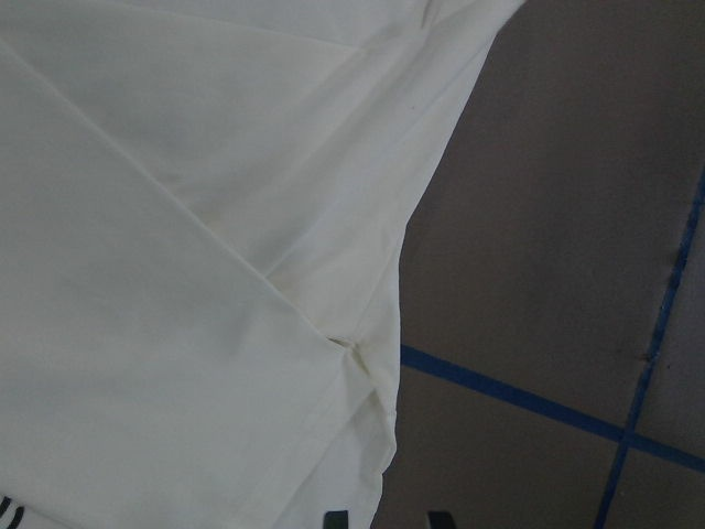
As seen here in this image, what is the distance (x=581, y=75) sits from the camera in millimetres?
313

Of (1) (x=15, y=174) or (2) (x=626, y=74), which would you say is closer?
(1) (x=15, y=174)

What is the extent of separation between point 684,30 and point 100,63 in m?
0.373

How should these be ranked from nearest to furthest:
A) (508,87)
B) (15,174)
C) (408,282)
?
(15,174) → (408,282) → (508,87)

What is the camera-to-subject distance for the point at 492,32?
0.275 metres

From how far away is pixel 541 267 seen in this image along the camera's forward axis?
30.7cm

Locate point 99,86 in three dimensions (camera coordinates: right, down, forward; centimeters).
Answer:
(-9.9, -7.0, 19.9)

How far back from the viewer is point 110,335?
202 millimetres

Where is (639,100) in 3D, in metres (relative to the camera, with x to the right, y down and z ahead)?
(0.189, -0.110, 0.337)

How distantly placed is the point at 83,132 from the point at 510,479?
0.942 ft

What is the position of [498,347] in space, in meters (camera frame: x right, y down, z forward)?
(0.084, 0.046, 0.295)

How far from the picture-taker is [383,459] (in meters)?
0.253

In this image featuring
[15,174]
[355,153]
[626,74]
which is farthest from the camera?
[626,74]

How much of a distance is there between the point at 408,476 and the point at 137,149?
20.7 centimetres

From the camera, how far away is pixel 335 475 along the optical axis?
0.247 metres

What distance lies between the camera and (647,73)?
33.9 centimetres

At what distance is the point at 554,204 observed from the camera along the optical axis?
0.309 metres

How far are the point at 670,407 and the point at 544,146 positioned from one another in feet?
0.717

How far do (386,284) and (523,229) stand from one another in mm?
103

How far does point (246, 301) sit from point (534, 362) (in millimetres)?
183

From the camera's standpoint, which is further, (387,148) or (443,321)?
(443,321)

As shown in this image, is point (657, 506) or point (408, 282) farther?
point (657, 506)

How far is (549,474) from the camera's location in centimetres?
31.9
